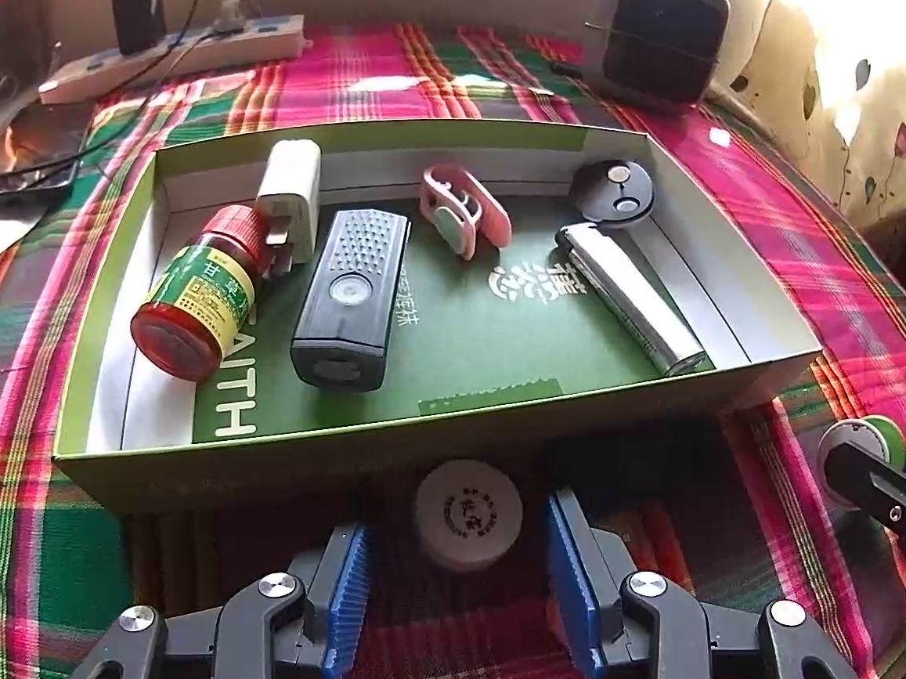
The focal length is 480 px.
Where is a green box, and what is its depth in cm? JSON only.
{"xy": [379, 453], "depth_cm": 11.1}
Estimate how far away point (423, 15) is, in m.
0.43
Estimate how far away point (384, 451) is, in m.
0.11
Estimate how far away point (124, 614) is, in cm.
6.3
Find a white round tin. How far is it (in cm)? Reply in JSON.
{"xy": [468, 513], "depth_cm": 11.1}
